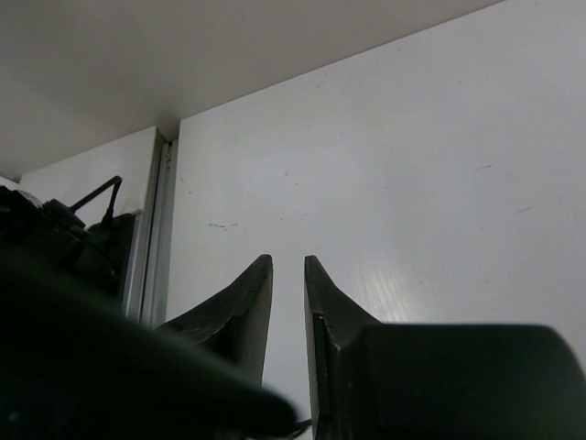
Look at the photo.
Query: What distance separates the point at <287, 357> from the camera? Use inches. Number only.
Result: 12.6
Query: quick q: the point at <280, 370> farther from cam than the point at <443, 111>?
Result: no
Query: Looking at this photo, is the point at <253, 310> or the point at <169, 234> farther from where the picture was taken?
Result: point at <169, 234>
Query: Please tell me the depth of the point at <263, 147> as seen from the camera. Use inches. Number only.
Result: 20.0
Query: I want to know how far the point at <517, 50> is from the camera. Use inches. Number only.
Result: 18.8
Query: Now find how far the point at <443, 111> is from the point at <517, 50>. Use inches. Number only.
Result: 5.8
Query: Based on this photo, what's the distance between the point at <287, 357> and the point at <263, 147>? Use inches. Number only.
Result: 11.7
Query: Find the distance between the point at <253, 310> and the point at <169, 234>. Use inches. Number only.
Result: 16.1
